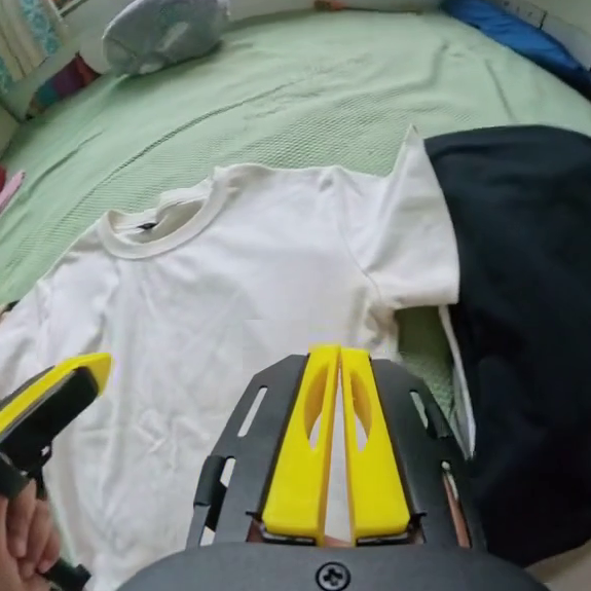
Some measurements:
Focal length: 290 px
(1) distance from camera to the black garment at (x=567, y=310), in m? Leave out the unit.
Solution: 0.140
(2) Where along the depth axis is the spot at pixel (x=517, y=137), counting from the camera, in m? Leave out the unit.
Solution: 0.204
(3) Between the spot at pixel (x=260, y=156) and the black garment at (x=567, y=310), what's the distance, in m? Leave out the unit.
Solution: 0.398
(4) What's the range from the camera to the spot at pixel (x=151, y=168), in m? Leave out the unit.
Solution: 0.443
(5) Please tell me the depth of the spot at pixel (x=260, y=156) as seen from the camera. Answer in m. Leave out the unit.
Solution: 0.392
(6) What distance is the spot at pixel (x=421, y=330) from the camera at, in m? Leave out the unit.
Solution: 0.246
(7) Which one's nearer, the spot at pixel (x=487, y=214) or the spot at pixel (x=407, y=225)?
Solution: spot at pixel (x=487, y=214)
